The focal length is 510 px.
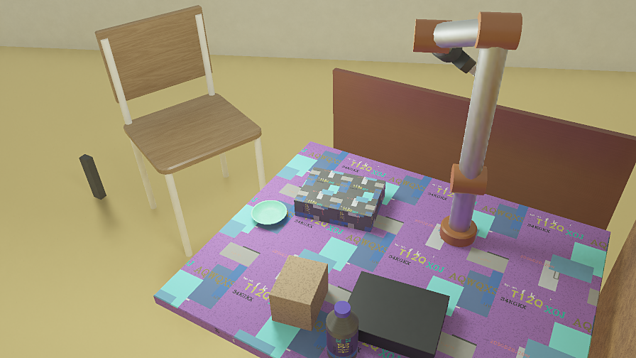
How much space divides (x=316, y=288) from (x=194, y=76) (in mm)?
1413

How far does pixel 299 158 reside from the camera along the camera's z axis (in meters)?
1.549

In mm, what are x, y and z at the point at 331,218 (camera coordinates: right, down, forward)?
(33, 100, 1309)

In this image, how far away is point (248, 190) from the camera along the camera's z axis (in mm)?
2467

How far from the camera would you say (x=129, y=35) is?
6.343ft

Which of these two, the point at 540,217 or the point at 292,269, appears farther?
the point at 540,217

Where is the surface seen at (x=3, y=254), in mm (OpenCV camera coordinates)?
(-1330, 320, 2174)

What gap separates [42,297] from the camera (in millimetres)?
1985

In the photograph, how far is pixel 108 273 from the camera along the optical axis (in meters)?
2.074

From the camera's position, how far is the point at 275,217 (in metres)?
1.341

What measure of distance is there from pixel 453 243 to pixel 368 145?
23.11 inches

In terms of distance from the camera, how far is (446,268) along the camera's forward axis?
46.99 inches

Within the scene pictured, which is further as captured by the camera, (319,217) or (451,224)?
(319,217)

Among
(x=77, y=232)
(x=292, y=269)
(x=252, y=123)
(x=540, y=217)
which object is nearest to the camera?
(x=292, y=269)

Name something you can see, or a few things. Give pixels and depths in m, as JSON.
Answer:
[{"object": "bottle", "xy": [342, 332], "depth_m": 0.946}, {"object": "box", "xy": [299, 293], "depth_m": 1.039}]

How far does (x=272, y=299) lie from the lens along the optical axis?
3.422ft

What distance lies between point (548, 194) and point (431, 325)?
27.33 inches

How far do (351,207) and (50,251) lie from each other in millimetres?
1536
